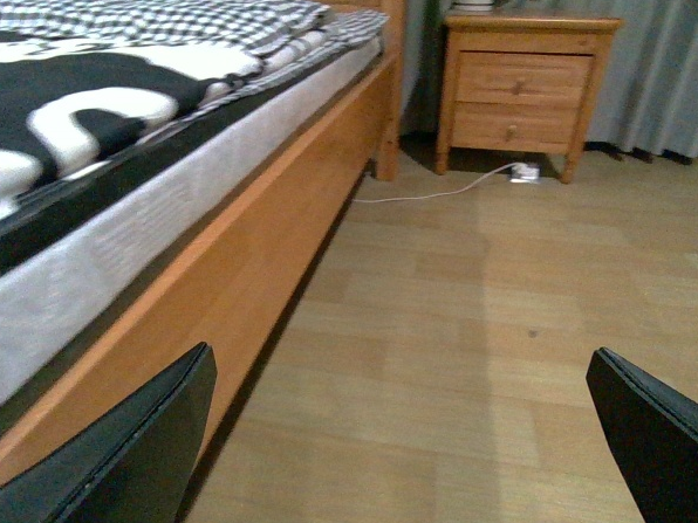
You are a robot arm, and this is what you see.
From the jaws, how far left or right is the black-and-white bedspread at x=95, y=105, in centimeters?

left 20.0 cm

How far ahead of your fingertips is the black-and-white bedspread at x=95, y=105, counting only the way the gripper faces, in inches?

roughly 10.9 in

